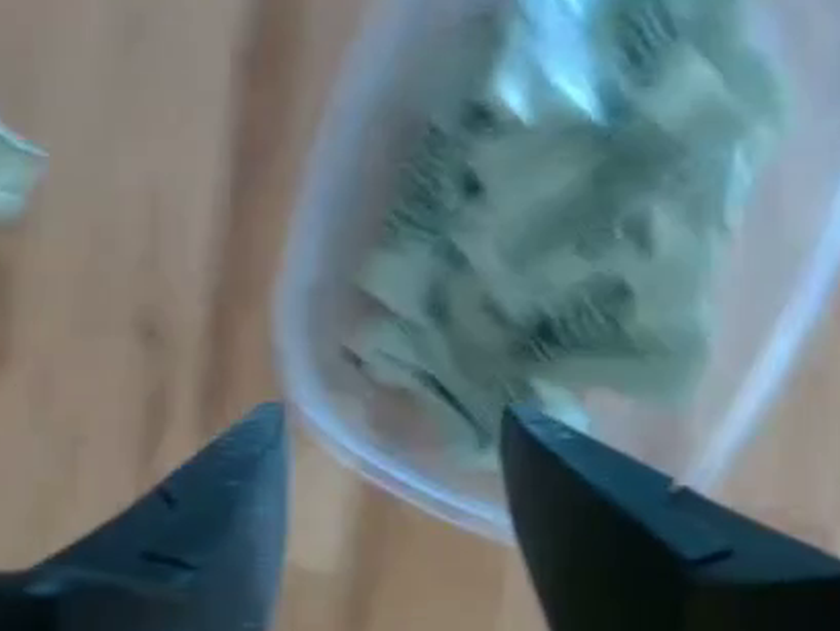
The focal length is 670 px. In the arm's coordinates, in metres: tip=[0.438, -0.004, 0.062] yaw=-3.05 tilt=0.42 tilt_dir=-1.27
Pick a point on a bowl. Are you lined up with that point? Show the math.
Bowl: at (350, 436)
Going straight down, the gripper lands at: (401, 398)
Gap right in the image ~ -0.014 m
Gap up in the image ~ -0.010 m
Image right, in the arm's axes = (cos(yaw), sin(yaw)) = (cos(-3.05), sin(-3.05)) = (-0.996, -0.091)
Image up, in the arm's axes = (-sin(yaw), cos(yaw)) = (0.091, -0.996)
Move = gap right * image right + gap up * image up = -0.014 * (-0.996, -0.091) + (-0.010) * (0.091, -0.996) = (0.013, 0.011) m
New position = tip + move = (0.438, -0.004) + (0.013, 0.011) = (0.451, 0.007) m
Distance to move = sqrt(0.013**2 + 0.011**2) = 0.017 m
Lined up (within 0.02 m)? 0.017 < 0.02, so yes
